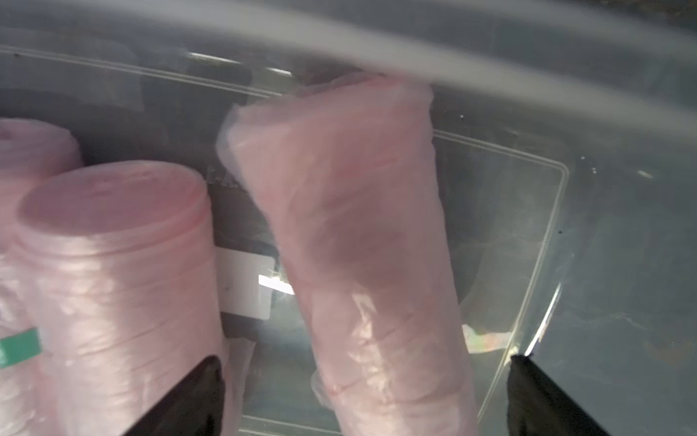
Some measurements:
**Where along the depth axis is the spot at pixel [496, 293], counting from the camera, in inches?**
5.6 in

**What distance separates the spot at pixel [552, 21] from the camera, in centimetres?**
10.1 cm

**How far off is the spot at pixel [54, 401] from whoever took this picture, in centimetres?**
12.2 cm

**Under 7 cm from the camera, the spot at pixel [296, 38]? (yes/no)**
no

